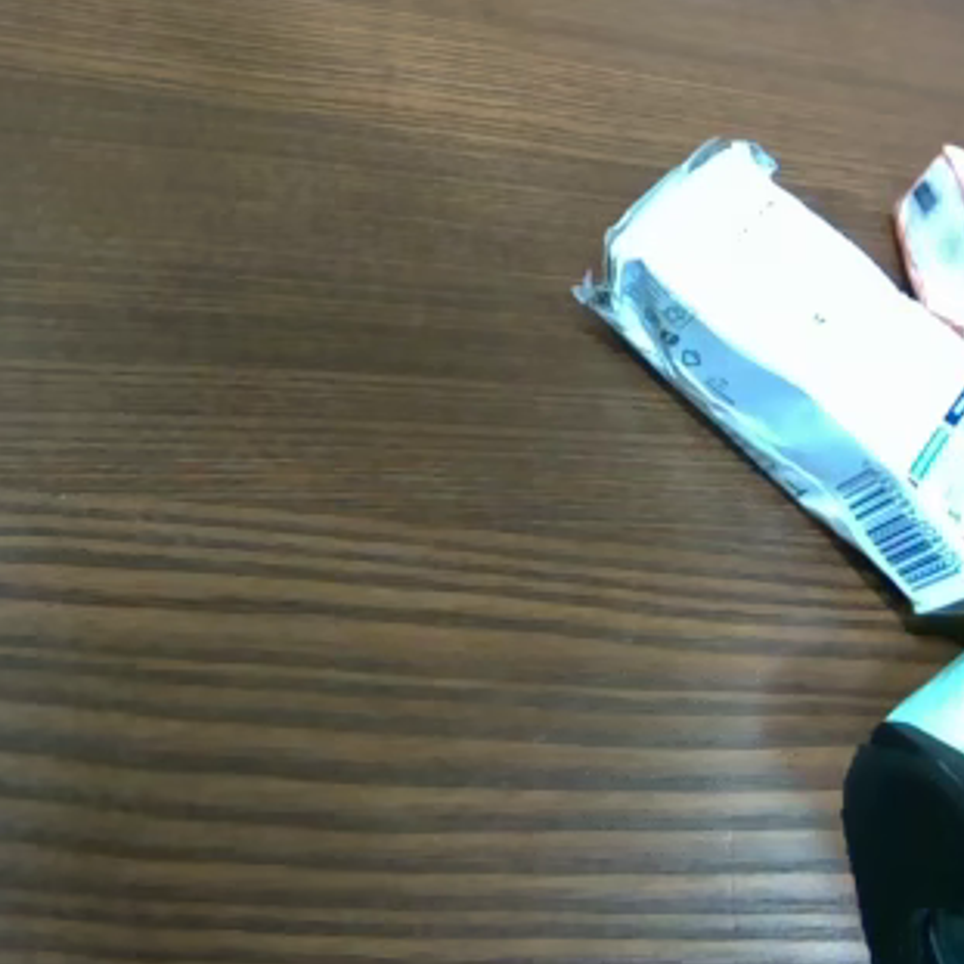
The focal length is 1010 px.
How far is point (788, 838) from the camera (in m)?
0.208
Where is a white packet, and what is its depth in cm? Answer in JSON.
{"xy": [897, 426], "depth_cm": 23.6}
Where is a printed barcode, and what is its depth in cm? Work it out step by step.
Location: (909, 547)
Endpoints: (854, 478), (938, 582)
Size in pixels = sqrt((938 - 854)^2 + (582 - 478)^2) = 134 px
Actual size: about 2.9 cm
Depth = focal length * actual size / size in pixels = 1010 * 2.9 / 134 = 21.9 cm
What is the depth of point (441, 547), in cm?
22.3
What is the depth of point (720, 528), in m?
0.242
